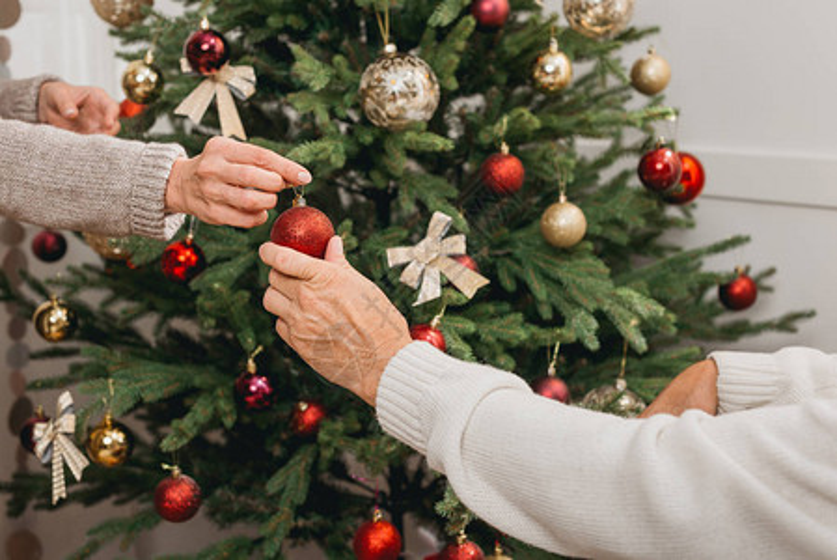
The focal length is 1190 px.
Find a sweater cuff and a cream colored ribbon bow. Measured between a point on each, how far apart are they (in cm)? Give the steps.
Sweater cuff: pixel (153, 193), depth ≈ 118.1 cm
Cream colored ribbon bow: pixel (60, 445), depth ≈ 156.5 cm
Difference in the image plane ≈ 36.8 cm
Depth difference = 156.5 - 118.1 = 38.4 cm
Distance = sqrt(difference in the image plane^2 + depth difference^2) = sqrt(36.8^2 + 38.4^2) = 53.2 cm
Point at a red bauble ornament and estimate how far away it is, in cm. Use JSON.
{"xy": [302, 230], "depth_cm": 111.3}
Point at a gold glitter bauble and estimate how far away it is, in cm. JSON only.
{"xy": [397, 90], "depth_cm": 141.1}
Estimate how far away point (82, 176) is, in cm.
120.1
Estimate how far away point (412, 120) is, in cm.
144.5
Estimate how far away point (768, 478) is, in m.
0.983
